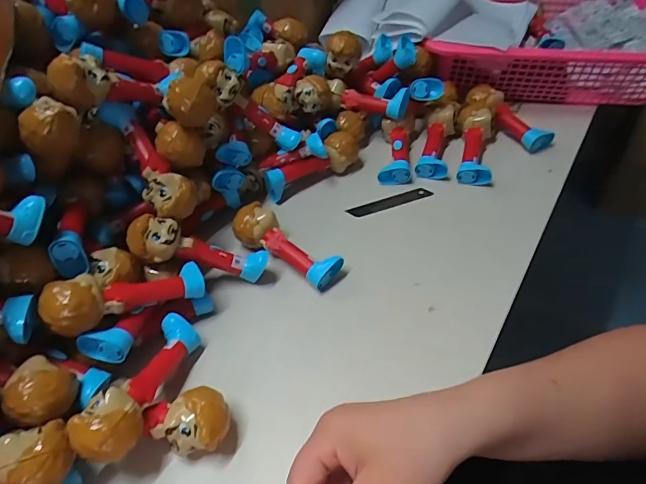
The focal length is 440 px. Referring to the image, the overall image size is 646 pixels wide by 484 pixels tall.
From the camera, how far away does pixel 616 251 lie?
4.546ft

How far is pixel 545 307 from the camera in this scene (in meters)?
1.53

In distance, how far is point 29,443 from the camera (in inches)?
11.23

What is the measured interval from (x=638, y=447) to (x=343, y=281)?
0.26 meters

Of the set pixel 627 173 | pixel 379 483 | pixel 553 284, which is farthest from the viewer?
pixel 553 284

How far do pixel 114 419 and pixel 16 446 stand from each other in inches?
2.29

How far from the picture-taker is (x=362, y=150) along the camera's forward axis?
58.5 centimetres

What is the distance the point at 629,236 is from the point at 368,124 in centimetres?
114.5

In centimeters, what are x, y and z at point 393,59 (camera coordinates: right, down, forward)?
(9.1, -23.5, 57.3)

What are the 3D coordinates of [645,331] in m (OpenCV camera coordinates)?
(0.249, 0.069, 0.342)

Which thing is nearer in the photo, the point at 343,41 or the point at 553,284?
the point at 343,41

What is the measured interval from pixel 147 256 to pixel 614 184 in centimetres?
135.3

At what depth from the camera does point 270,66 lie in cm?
54.8

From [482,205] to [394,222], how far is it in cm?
10.9

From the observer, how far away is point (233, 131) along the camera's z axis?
1.608 feet

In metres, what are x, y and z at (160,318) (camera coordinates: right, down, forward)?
(-0.145, 0.069, 0.399)

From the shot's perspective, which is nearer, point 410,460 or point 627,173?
point 410,460

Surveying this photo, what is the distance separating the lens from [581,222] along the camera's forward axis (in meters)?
1.33

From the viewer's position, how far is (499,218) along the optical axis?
544 millimetres

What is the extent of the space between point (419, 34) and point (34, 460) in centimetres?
58.2

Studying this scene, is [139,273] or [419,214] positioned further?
[419,214]

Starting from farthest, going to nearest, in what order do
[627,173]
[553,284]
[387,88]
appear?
[553,284], [627,173], [387,88]

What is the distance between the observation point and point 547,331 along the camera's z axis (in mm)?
1556
